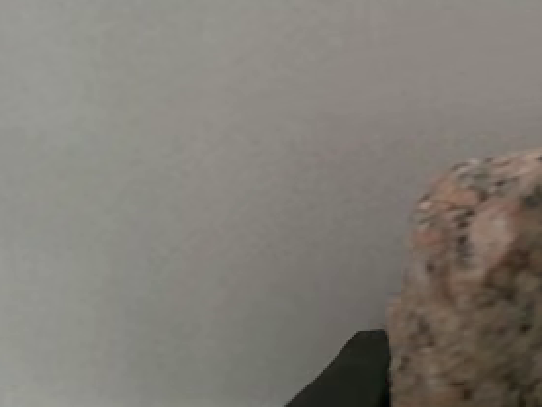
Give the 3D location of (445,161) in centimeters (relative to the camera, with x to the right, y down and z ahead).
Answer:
(2.5, -0.6, 11.0)

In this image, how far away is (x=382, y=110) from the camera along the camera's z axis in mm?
112

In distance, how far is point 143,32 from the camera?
4.59 inches

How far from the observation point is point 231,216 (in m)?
0.114

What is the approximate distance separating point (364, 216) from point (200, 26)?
1.42 inches

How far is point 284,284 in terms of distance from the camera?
0.113m

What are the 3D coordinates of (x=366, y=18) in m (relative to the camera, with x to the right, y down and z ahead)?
(0.014, -0.027, 0.112)

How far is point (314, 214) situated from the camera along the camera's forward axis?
4.45 inches

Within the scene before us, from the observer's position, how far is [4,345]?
0.118 metres

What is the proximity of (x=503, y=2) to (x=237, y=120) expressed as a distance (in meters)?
0.042

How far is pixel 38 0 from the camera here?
0.118 m

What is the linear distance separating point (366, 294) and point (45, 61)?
0.057 m

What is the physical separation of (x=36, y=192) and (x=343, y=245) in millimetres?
44

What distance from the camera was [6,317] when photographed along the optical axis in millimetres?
118

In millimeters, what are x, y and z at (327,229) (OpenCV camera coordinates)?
(8, 4, 113)

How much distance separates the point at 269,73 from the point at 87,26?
0.027 meters

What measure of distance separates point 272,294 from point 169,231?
0.017m

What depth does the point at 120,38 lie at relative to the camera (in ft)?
0.384
